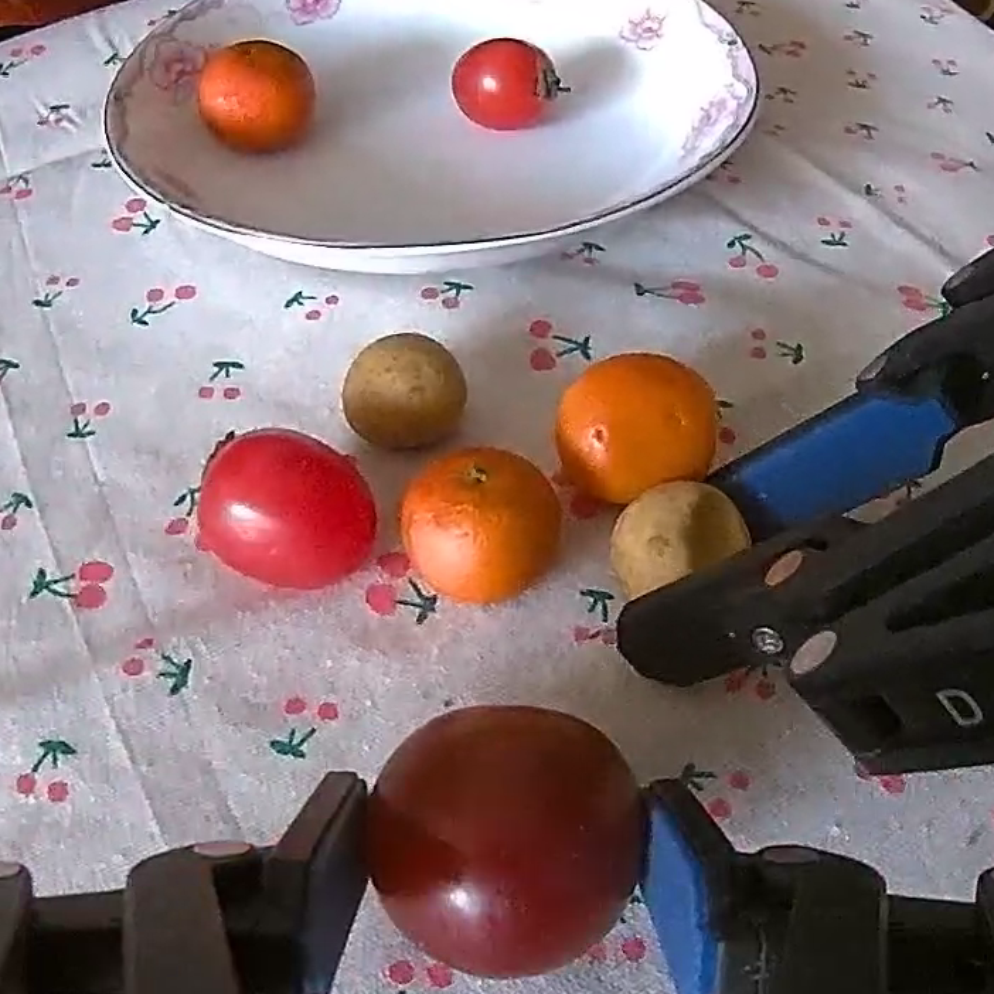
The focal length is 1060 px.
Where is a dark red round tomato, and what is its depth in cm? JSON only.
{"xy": [504, 841], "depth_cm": 13.1}
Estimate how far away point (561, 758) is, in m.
0.138
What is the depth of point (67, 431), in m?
0.229
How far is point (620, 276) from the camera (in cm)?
26.0
